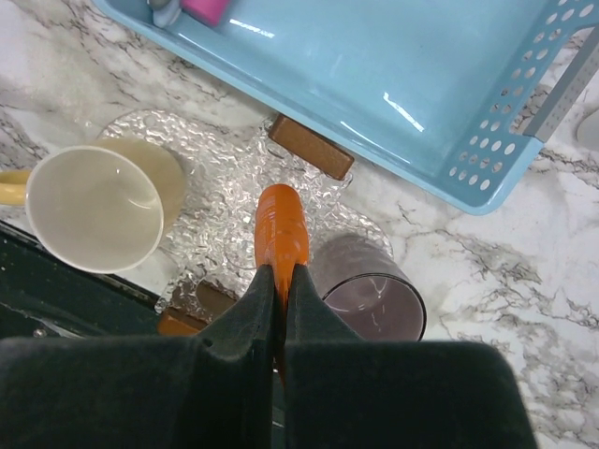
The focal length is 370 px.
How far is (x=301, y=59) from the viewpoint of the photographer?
0.294 meters

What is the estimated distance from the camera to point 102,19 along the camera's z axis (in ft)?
0.911

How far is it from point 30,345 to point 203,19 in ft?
0.927

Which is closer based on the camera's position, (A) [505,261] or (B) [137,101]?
(B) [137,101]

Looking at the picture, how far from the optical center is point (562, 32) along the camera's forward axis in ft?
0.855

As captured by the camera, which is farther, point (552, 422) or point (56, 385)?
point (552, 422)

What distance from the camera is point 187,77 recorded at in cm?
29.5

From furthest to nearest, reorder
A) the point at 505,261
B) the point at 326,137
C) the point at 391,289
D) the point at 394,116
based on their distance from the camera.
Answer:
the point at 505,261, the point at 391,289, the point at 394,116, the point at 326,137

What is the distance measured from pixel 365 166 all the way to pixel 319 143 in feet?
0.323

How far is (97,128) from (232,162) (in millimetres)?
114

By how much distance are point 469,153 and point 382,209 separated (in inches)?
3.45

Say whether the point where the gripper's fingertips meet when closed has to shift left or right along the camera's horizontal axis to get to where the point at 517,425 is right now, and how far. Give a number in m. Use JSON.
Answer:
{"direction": "right", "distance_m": 0.023}

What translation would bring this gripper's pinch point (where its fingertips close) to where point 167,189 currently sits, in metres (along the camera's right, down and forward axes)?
(-0.080, -0.044, 0.084)

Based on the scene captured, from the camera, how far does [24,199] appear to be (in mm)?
218

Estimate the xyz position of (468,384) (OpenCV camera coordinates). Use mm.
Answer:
(14, 13, 31)

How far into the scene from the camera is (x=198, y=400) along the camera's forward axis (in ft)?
0.129

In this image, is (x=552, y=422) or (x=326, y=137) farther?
(x=552, y=422)

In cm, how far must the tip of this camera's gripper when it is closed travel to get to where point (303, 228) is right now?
3.0

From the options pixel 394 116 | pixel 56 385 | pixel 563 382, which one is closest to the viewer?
pixel 56 385

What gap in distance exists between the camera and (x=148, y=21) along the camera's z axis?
0.841 feet

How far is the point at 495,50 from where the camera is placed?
0.302m

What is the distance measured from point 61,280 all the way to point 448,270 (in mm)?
378

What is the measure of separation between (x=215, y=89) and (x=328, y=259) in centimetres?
16.9

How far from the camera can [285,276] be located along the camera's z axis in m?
0.127

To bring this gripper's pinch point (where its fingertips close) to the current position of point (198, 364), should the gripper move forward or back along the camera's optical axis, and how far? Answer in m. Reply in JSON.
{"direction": "back", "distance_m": 0.111}

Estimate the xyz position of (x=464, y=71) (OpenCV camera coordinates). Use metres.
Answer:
(0.136, -0.131, 0.306)

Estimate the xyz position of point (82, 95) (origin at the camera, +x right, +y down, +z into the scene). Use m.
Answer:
(-0.178, -0.107, 0.294)
